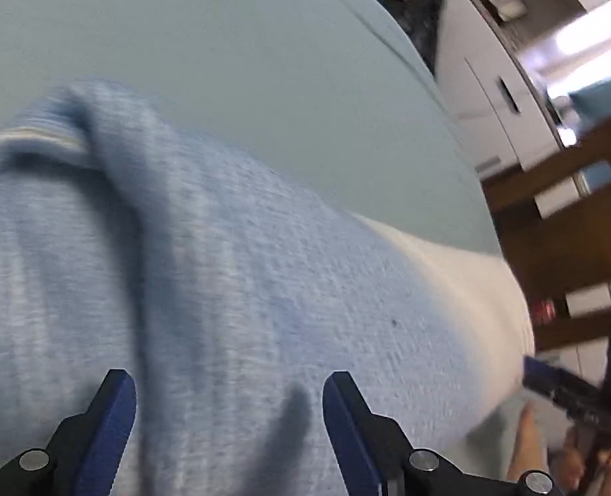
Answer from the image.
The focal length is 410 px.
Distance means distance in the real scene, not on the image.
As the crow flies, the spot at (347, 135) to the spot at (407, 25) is 42.0 inches.
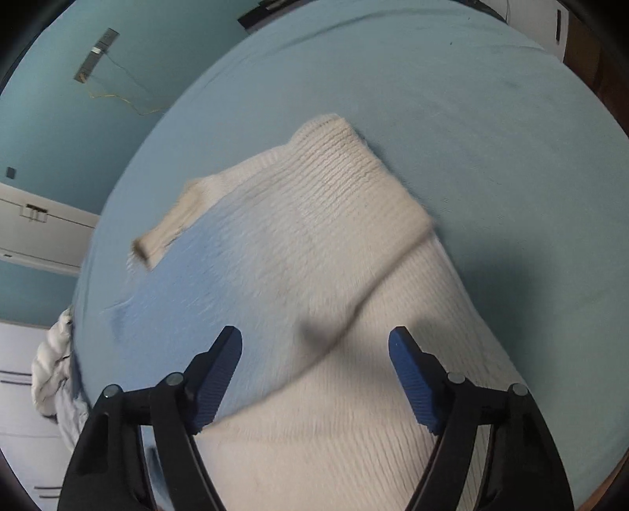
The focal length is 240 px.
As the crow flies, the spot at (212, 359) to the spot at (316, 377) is 3.2 inches.
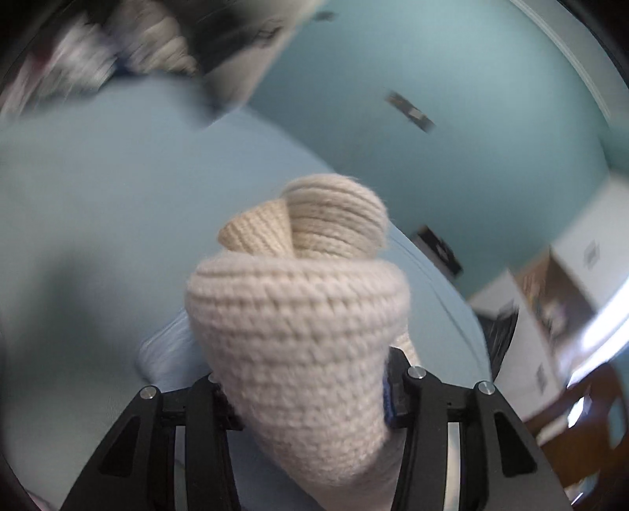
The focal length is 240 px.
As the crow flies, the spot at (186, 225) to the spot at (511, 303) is 67.4 inches.
